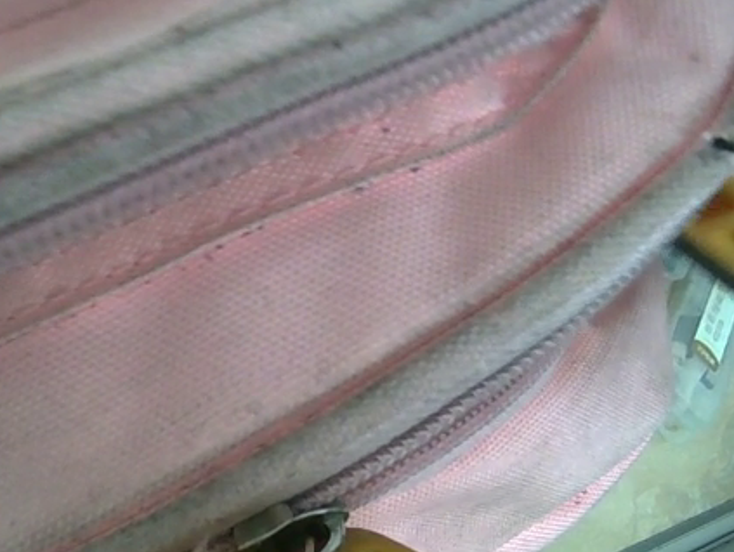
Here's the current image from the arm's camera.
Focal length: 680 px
Q1. From where this photo was taken, how far away is point [195, 328]?
A1. 7.7 cm

Q2. Of the two, point [158, 405] and point [679, 394], which is closest to the camera?
A2. point [158, 405]

Q3. Please give distance of point [127, 245] from point [195, 328].
A3. 1.2 cm

Q4. Give the depth of point [127, 245] relative to the camera.
A4. 7.6 cm

